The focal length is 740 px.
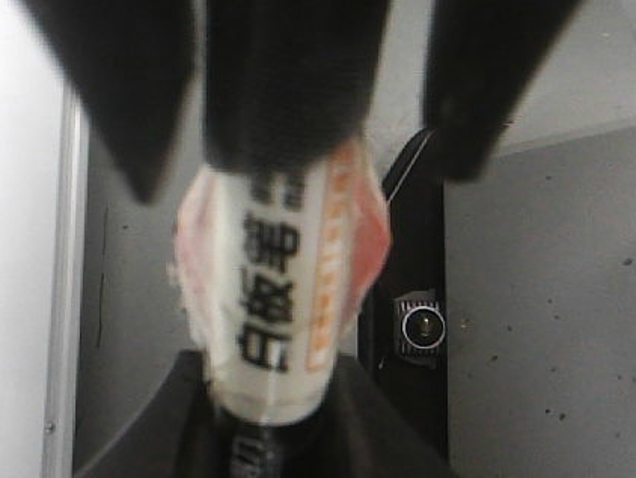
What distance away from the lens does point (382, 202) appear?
0.097 meters

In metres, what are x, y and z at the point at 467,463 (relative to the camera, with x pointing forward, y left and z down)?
(0.796, -0.157, 0.237)

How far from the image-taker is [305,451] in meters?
0.105

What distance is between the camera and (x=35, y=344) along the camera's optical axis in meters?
0.366

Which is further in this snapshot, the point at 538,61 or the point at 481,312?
the point at 481,312

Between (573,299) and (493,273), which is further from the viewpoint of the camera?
(493,273)

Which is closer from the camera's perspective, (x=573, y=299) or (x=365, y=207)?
(x=365, y=207)

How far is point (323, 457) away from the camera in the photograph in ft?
0.345

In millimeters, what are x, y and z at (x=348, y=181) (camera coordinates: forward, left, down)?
(85, -4, -7)

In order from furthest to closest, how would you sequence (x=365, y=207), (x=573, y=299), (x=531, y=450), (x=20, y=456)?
(x=531, y=450)
(x=573, y=299)
(x=20, y=456)
(x=365, y=207)

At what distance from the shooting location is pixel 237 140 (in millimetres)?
79

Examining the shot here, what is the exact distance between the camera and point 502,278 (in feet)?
2.401

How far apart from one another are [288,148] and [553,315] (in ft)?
1.982

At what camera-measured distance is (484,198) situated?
77.5cm

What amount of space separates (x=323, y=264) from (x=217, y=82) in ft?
0.083

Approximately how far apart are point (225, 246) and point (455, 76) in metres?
0.036

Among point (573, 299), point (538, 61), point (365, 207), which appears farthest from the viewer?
point (573, 299)

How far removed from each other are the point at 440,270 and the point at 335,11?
0.833 metres

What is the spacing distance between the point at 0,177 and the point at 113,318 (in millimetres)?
732

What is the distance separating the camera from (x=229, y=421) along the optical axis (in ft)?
0.336

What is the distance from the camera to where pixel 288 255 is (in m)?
0.086

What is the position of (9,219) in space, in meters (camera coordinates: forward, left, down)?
(0.356, 0.152, -0.010)

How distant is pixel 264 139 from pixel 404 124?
3.413 feet
